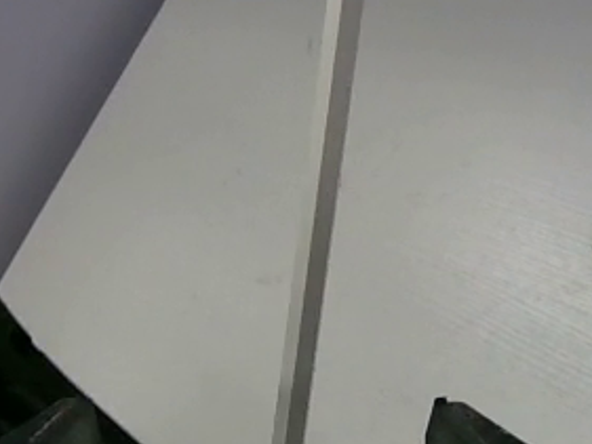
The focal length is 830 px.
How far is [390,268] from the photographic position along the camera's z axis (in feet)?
1.838

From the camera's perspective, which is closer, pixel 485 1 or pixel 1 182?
pixel 485 1

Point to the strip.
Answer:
(319,222)

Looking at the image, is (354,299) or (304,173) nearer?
(354,299)

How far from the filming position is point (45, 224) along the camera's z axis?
2.494 feet

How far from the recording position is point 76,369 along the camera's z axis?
66.8 centimetres

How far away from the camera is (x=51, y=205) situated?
766 mm

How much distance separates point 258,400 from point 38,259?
0.286m

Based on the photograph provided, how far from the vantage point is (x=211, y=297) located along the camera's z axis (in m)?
0.625

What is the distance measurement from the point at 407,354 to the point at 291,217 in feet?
0.478

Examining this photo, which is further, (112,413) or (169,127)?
(169,127)

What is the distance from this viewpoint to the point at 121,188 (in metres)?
0.726

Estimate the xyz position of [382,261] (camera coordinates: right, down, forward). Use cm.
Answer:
(5.8, 2.8, 56.5)

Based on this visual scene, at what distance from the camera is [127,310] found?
2.177ft

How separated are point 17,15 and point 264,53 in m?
0.226

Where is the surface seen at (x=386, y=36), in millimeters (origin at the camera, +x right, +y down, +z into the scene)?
(67, -138, 643)

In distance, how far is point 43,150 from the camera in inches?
31.53

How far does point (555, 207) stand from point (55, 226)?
44.3 centimetres
